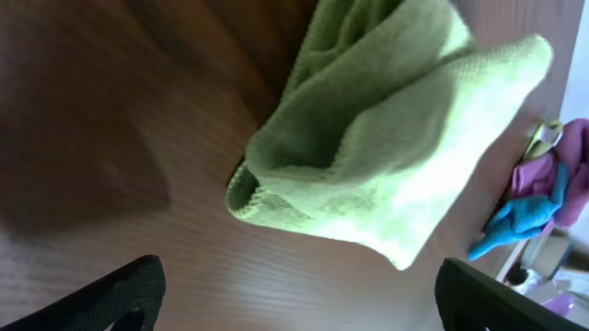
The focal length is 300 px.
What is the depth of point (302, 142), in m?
0.11
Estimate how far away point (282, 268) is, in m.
0.18
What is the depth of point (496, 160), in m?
0.39
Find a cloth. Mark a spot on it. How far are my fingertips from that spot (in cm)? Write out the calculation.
Where the fingertips would meet: at (294, 271), depth ≈ 9.5 cm
Cloth: at (520, 220), depth ≈ 46.8 cm
Forward = object depth - fingertip depth = 46.8 - 9.5 = 37.3 cm
Right of the fingertips ≈ 35.4 cm
Down from the fingertips ≈ 5.2 cm
Total distance = √(forward² + right² + down²) = √(37.3² + 35.4² + 5.2²) = 51.7 cm
